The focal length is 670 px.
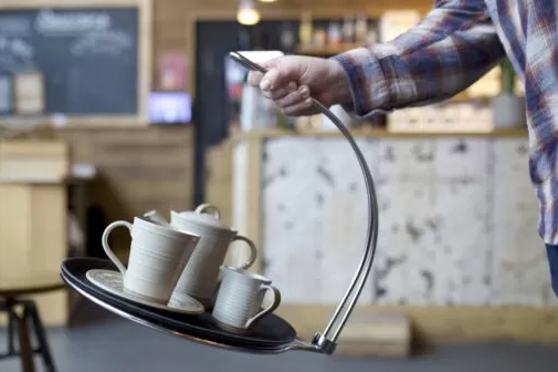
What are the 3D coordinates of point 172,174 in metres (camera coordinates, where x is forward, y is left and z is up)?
(6.40, 1.01, 0.11)

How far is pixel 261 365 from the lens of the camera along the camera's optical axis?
2.97 metres

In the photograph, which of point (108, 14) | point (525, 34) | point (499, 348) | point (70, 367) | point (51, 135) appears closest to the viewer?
point (525, 34)

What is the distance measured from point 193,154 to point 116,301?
228 inches

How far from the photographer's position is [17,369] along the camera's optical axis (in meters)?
2.89

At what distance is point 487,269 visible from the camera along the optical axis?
3517mm

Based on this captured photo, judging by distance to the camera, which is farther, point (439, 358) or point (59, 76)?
point (59, 76)

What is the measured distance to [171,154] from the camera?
6.37 meters

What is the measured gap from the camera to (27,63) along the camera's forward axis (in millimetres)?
6391

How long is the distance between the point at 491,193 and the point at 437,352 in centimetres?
86

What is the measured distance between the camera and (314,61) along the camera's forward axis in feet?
2.82

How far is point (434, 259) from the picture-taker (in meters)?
3.52

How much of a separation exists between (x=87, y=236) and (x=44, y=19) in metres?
2.13

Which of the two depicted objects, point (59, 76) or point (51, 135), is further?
point (59, 76)

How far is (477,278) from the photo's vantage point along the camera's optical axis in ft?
11.5

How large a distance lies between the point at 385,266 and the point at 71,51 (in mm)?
4181

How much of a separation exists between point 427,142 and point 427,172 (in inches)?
6.0

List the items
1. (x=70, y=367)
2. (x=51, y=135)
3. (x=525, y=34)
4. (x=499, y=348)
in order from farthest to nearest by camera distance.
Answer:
1. (x=51, y=135)
2. (x=499, y=348)
3. (x=70, y=367)
4. (x=525, y=34)

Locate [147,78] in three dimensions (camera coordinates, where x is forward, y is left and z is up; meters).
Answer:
(6.31, 1.24, 1.01)

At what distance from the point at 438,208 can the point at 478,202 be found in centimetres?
21

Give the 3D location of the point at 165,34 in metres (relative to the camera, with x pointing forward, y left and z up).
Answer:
(6.33, 1.07, 1.42)

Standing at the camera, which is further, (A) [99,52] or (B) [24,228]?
(A) [99,52]

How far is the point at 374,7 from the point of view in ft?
20.4
